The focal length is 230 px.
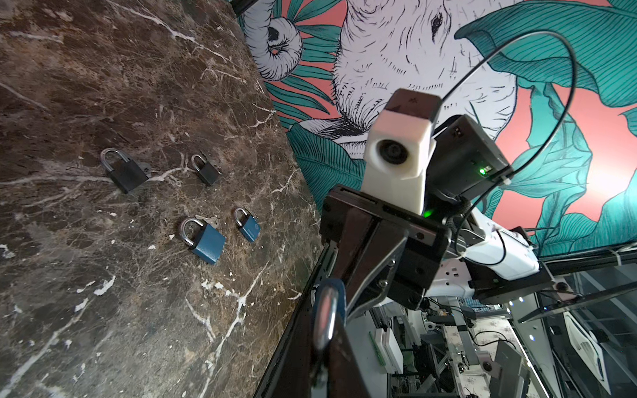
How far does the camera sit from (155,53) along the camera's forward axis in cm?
37.4

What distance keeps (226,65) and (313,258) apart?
0.501m

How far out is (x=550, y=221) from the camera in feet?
2.175

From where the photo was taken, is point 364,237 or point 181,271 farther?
point 181,271

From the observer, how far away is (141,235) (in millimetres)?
287

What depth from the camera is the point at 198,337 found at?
1.037ft

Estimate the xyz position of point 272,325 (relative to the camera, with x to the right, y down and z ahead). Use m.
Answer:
(-0.085, 0.218, 0.443)

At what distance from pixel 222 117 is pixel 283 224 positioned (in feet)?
0.850

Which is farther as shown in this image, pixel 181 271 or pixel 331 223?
pixel 181 271

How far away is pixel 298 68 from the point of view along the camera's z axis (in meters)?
0.718

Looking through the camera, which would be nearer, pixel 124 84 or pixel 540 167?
pixel 124 84

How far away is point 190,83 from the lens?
42.4 cm

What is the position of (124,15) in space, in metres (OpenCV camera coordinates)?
(-0.293, -0.260, 0.343)

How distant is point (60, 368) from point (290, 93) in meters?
0.722

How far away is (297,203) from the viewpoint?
2.171 feet

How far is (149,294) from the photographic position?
0.912 ft

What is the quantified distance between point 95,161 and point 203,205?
0.467 ft

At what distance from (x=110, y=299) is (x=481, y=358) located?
96.5 centimetres

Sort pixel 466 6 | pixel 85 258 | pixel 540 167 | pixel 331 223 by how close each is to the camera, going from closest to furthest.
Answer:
pixel 331 223, pixel 85 258, pixel 466 6, pixel 540 167

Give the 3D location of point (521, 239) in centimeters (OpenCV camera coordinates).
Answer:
(32.5, 6.0, 38.1)

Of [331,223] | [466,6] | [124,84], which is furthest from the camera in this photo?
[466,6]

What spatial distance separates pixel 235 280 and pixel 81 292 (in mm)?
195

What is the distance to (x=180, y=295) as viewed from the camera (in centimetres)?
30.9
